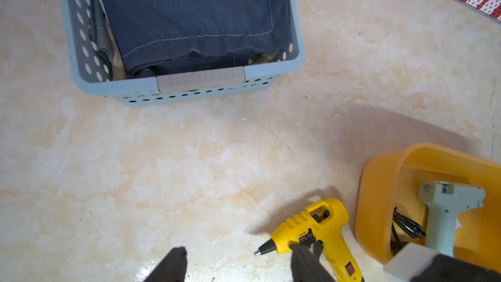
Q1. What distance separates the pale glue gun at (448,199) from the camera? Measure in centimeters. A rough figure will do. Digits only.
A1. 27

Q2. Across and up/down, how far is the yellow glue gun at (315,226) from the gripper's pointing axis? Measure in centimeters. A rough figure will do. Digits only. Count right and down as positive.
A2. [10, 10]

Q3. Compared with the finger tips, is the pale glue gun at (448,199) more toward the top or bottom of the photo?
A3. top

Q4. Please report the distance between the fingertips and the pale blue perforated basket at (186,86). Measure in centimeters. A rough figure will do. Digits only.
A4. 14

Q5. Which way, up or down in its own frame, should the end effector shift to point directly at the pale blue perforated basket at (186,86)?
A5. up

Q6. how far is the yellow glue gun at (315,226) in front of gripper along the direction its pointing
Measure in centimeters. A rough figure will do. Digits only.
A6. 11

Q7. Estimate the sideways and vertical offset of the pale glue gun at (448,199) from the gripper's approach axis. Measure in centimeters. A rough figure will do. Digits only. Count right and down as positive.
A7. [30, 9]

